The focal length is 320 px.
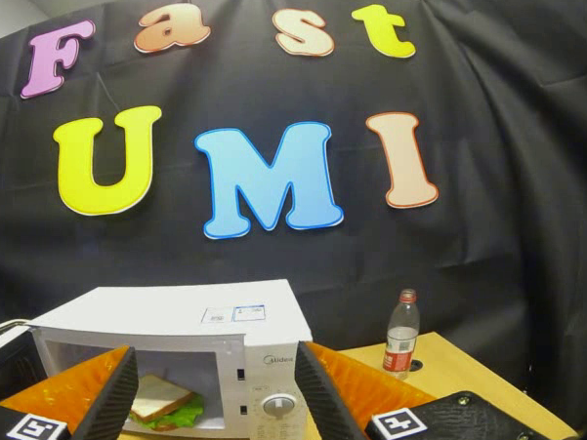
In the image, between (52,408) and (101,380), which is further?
(101,380)

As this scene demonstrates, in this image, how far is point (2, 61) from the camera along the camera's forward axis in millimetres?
580

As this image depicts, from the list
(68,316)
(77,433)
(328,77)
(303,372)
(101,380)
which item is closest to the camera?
(77,433)

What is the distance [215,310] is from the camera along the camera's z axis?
0.43 metres

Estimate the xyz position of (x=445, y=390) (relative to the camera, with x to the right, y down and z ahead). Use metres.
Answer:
(0.322, 0.359, 0.470)

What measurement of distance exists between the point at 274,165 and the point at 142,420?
2.197ft

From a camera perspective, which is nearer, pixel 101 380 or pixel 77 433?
pixel 77 433

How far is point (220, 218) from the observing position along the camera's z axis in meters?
0.73

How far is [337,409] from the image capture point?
0.09 metres

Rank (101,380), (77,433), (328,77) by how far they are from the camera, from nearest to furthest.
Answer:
(77,433), (101,380), (328,77)

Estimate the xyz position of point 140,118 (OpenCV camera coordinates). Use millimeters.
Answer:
(-383, -305, 697)

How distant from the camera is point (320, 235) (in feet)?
2.51

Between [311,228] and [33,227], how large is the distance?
29.31 inches

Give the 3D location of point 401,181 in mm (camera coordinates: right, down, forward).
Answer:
(296, -112, 803)

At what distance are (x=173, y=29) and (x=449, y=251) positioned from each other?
107.6 cm

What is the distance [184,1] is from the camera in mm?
746

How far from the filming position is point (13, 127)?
24.20 inches

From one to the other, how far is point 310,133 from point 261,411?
0.69 metres

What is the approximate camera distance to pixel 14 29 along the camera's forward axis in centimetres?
101.4

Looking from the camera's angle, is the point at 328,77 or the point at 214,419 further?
the point at 328,77

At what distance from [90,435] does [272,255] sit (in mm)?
688

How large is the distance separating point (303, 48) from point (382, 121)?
331 mm

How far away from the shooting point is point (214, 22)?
0.75m
